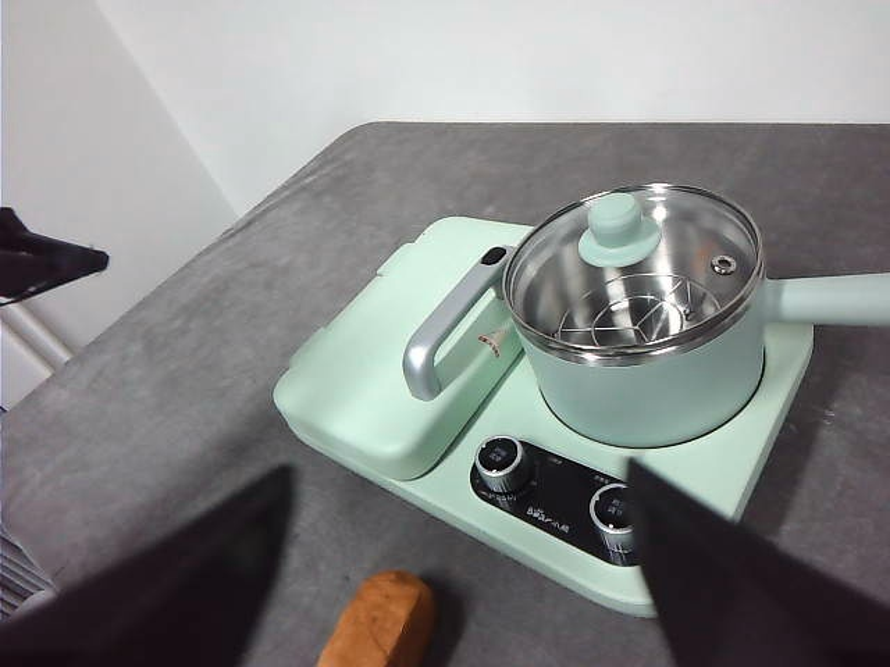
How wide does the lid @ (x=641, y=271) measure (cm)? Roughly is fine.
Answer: 15 cm
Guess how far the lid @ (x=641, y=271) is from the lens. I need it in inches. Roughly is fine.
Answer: 15 in
